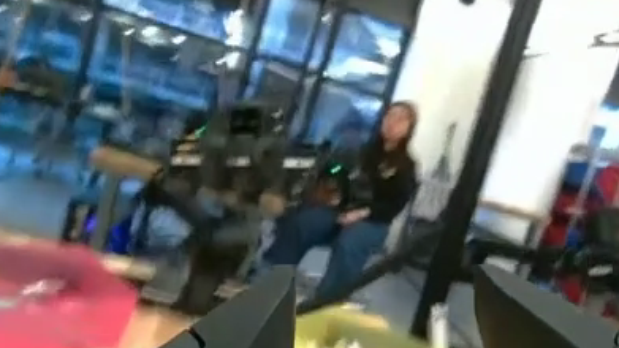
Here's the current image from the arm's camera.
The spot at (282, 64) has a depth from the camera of four hundred thirty-seven centimetres.
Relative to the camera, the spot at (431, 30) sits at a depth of four hundred forty-three centimetres.
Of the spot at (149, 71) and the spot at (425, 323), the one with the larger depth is the spot at (149, 71).
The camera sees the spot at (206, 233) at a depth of seventy-five centimetres.
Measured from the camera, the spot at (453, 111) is four hundred fifty-one centimetres away.
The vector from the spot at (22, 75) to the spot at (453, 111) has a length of three hundred forty-seven centimetres.
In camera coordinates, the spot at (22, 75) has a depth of four hundred one centimetres.
